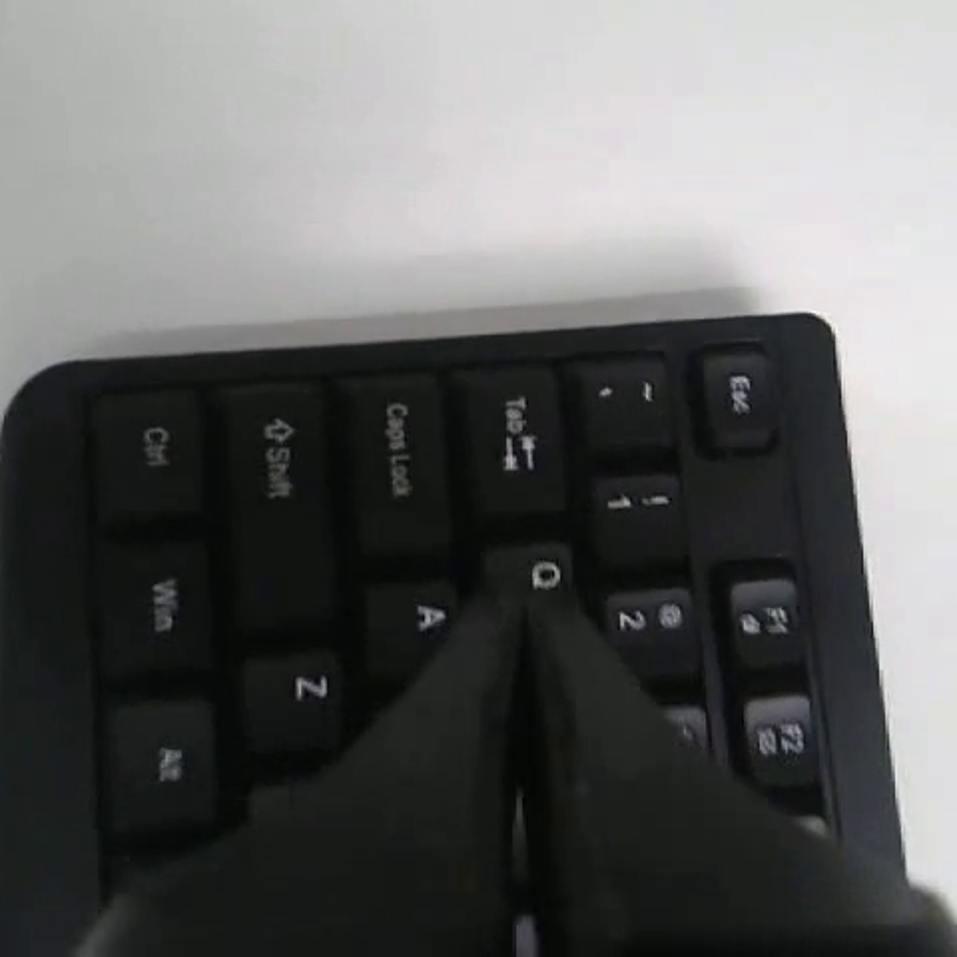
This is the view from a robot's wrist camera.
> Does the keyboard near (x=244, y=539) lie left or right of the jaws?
left
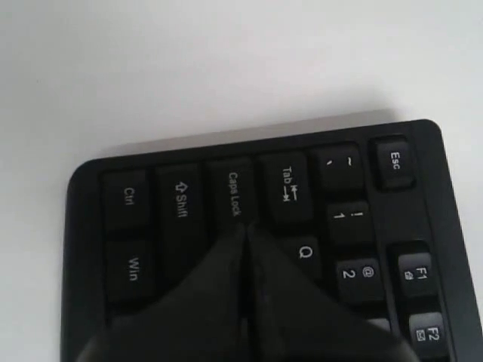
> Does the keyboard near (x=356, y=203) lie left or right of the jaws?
right
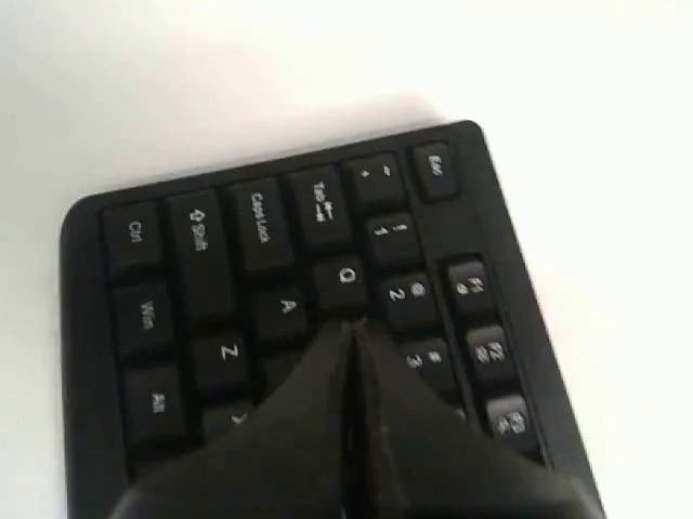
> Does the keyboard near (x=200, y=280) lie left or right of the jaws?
left
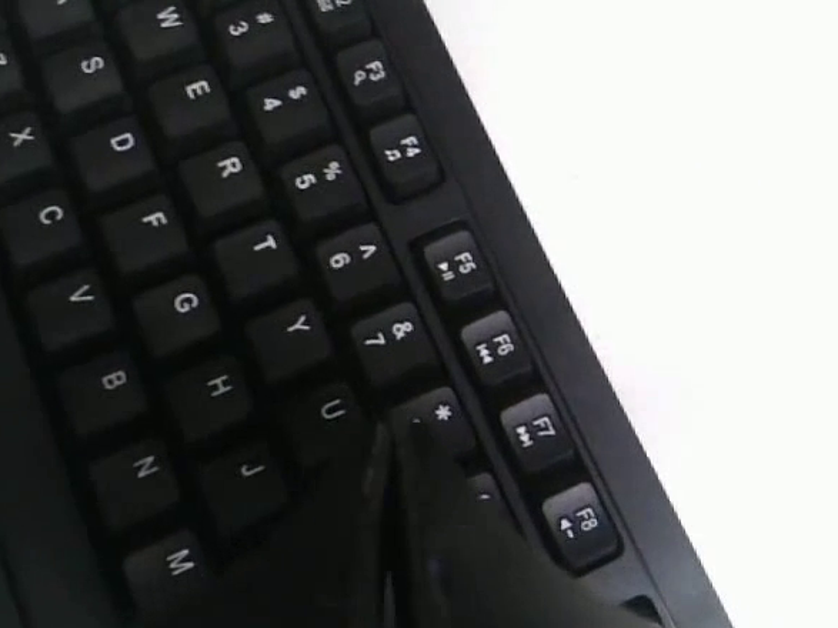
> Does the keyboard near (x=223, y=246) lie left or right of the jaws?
left
